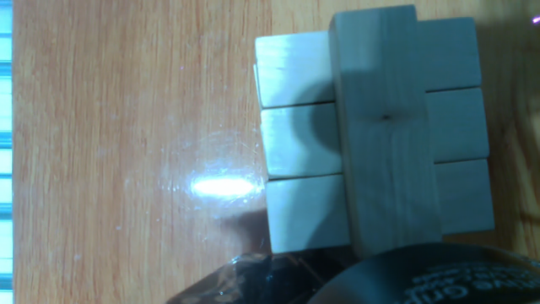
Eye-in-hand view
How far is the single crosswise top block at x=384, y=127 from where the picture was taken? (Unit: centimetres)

11.9

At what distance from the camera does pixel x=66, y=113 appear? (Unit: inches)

9.6

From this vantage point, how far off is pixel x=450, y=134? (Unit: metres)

0.129

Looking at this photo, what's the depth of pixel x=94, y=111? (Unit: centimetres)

24.3

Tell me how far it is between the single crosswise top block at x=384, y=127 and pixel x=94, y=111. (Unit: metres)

0.195

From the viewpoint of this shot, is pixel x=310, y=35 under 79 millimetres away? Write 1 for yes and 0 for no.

0

